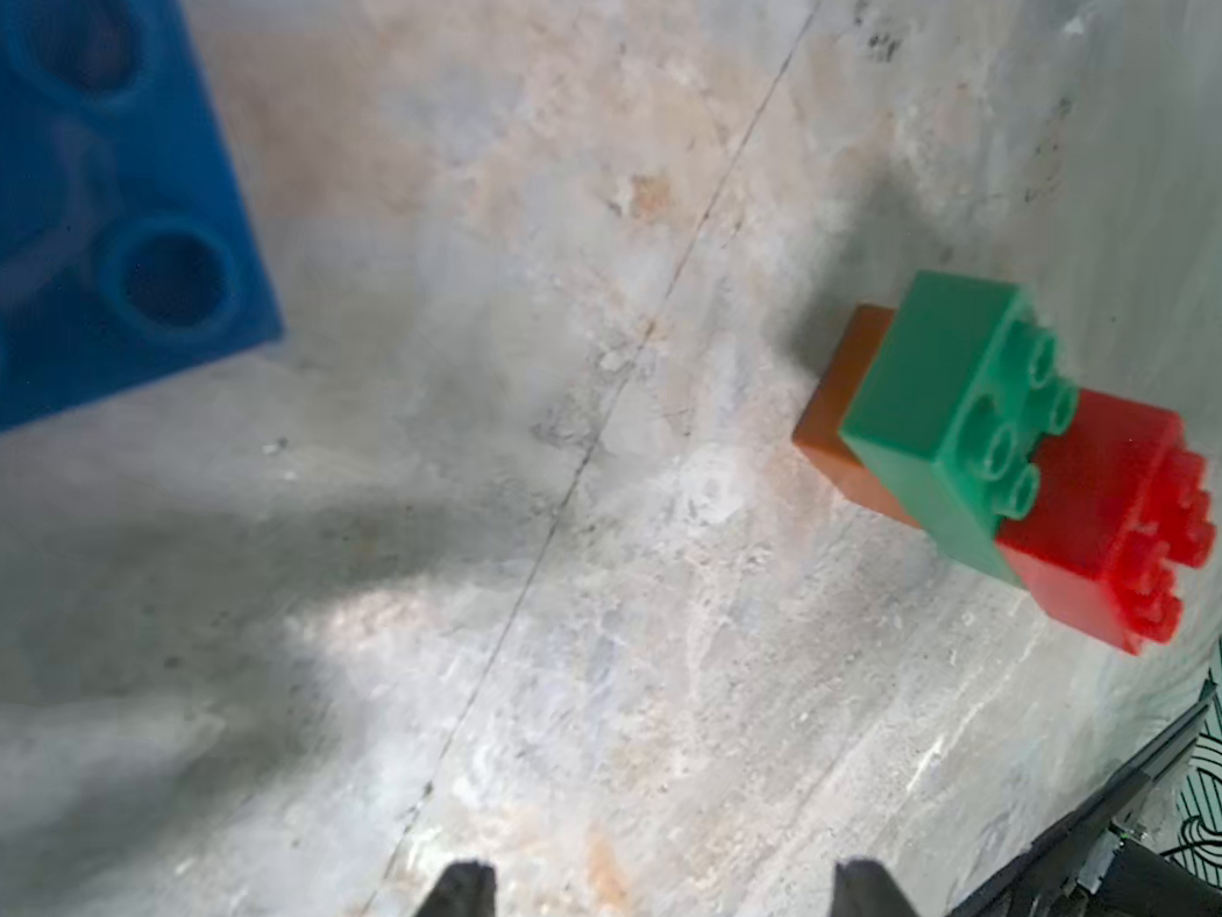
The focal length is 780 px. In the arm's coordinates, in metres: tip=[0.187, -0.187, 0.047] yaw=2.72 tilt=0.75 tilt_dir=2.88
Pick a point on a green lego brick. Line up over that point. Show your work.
Green lego brick: at (959, 399)
Going straight down, the gripper lands at: (487, 716)
Error right in the image ≈ 0.068 m
Error up in the image ≈ 0.043 m
Image right, in the arm's axes = (cos(yaw), sin(yaw)) = (cos(2.72), sin(2.72)) = (-0.912, 0.409)
Image up, in the arm's axes = (-sin(yaw), cos(yaw)) = (-0.409, -0.912)
Move = error right × image right + error up × image up = 0.068 × (-0.912, 0.409) + 0.043 × (-0.409, -0.912) = (-0.080, -0.011) m
Goal = tip + move = (0.187, -0.187) + (-0.080, -0.011) = (0.107, -0.198) m
Length of the move = √((-0.080)² + (-0.011)²) = 0.081 m
Lined up to begin with (within 0.02 m)? 0.081 ≥ 0.02, so no
